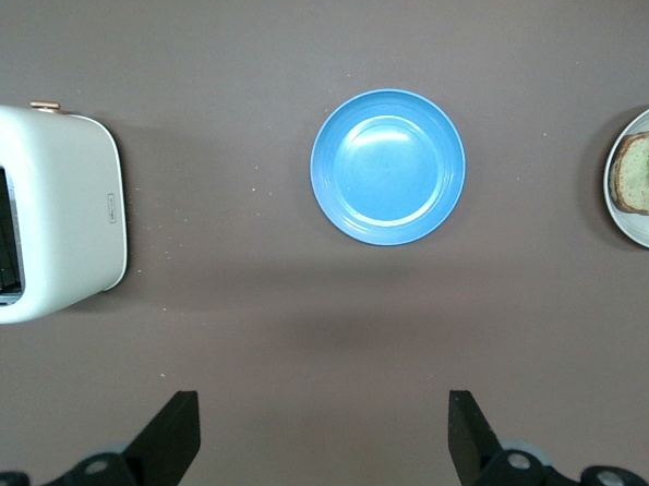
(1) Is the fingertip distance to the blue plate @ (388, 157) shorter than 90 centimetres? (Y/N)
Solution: Y
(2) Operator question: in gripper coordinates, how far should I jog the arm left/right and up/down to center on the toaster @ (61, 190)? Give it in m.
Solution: left: 0.297 metres, up: 0.089 metres
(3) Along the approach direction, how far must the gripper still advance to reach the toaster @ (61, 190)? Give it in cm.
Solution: roughly 28.5 centimetres
